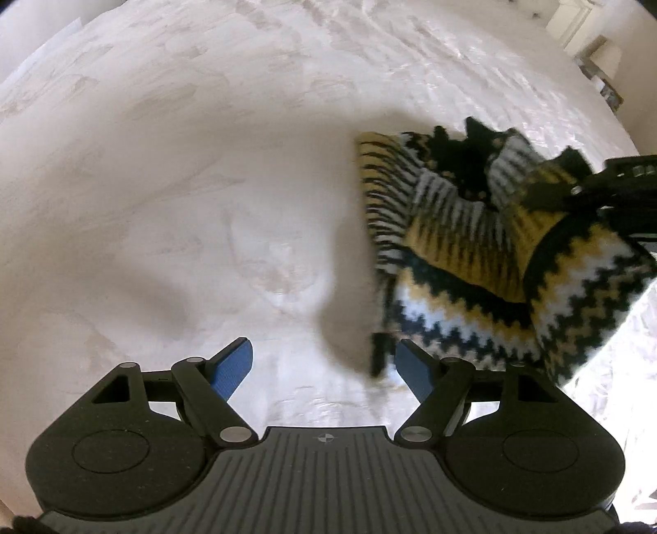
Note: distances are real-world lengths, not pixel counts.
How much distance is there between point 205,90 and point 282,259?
190 millimetres

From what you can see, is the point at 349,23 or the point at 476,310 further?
the point at 349,23

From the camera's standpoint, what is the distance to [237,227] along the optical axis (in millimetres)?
195

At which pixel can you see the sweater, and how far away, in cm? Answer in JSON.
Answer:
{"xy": [472, 246], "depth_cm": 23.0}

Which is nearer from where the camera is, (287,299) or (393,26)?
(287,299)

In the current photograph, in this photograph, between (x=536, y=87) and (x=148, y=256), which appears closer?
(x=148, y=256)

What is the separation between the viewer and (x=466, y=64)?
409 millimetres

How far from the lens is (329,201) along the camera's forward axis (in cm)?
22.0

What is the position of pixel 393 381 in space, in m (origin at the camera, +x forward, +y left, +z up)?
(0.183, -0.043, -0.067)

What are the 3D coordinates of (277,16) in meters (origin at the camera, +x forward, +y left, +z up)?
(0.334, 0.072, 0.391)

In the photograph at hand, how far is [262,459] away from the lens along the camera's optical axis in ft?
0.17

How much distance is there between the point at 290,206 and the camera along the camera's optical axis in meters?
0.21

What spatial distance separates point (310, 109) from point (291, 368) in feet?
0.73

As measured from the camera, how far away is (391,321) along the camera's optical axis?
0.20 m

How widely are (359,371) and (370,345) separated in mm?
19

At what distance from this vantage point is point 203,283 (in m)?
0.18

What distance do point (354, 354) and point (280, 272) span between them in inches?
2.73

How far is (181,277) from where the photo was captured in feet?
0.57
